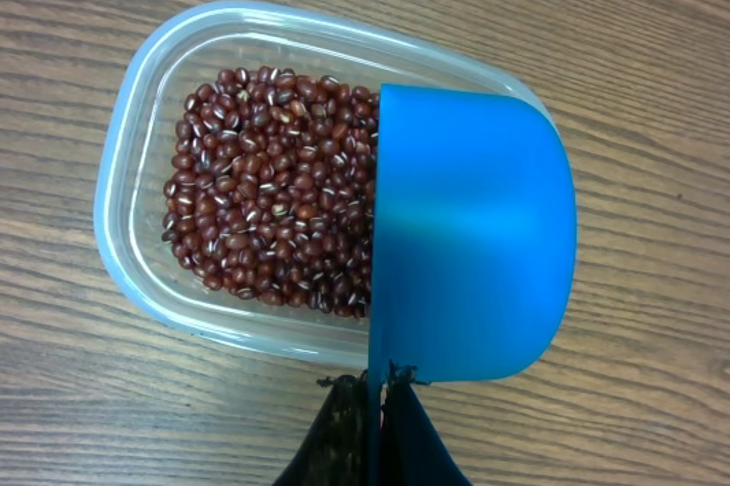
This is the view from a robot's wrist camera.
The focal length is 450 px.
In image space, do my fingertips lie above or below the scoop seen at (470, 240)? Below.
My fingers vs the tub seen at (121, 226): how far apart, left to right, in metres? Left 0.084 m.
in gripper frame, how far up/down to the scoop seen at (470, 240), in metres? Up 0.021 m.
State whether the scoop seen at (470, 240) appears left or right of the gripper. Right.
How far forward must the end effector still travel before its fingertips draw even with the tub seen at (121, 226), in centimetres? 5.8 cm.
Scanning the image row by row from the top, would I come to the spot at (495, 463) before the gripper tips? No.
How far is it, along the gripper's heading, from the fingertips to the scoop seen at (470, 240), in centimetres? 3.5 cm.
